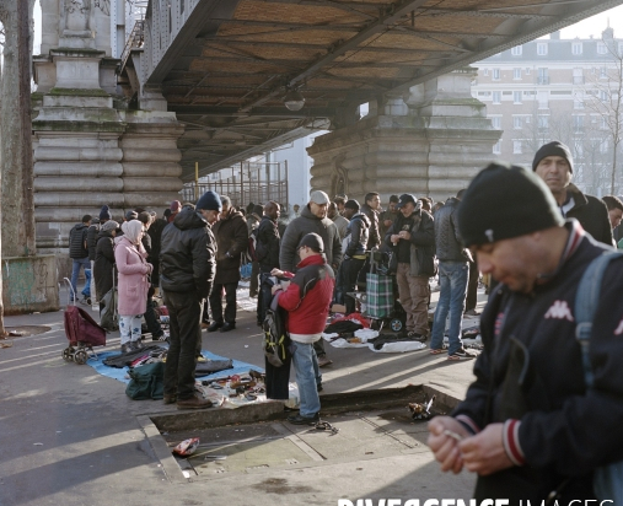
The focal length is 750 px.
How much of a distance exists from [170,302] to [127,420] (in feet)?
4.04

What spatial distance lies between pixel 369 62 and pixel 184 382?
12955 mm

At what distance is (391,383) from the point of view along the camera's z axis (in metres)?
8.15

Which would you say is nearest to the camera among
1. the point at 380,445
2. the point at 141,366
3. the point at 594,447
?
the point at 594,447

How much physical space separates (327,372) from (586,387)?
6860 mm

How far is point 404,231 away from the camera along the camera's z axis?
10783mm

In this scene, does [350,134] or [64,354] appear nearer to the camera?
[64,354]

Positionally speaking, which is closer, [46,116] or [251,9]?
[251,9]

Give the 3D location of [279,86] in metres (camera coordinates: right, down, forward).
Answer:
(-0.88, -4.59, 20.63)

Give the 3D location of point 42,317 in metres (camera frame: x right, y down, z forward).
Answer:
(-5.29, 1.27, 14.67)

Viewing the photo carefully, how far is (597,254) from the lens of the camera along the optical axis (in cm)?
215

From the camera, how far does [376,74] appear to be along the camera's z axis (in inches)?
795

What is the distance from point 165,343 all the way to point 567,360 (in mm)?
9616

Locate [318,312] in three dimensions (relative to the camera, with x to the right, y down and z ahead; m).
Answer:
(0.07, 0.54, 6.86)

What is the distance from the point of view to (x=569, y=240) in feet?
7.16

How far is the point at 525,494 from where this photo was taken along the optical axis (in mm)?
2143

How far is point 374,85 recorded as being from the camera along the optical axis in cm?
2152

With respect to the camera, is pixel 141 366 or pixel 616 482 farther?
pixel 141 366

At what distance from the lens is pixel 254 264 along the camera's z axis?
1609cm

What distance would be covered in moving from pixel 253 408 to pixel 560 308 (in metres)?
5.52

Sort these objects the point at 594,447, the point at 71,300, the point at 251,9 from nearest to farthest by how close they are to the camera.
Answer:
the point at 594,447 < the point at 251,9 < the point at 71,300

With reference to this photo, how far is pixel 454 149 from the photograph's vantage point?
893 inches

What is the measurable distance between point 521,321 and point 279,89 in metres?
19.1
